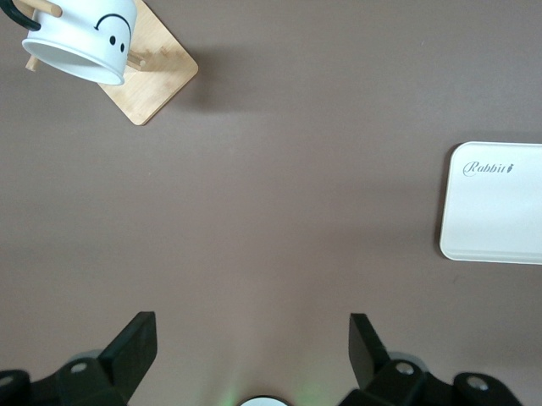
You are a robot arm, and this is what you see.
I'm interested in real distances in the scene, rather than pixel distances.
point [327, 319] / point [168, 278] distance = 0.334 m
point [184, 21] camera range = 0.579 m
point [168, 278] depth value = 0.667 m
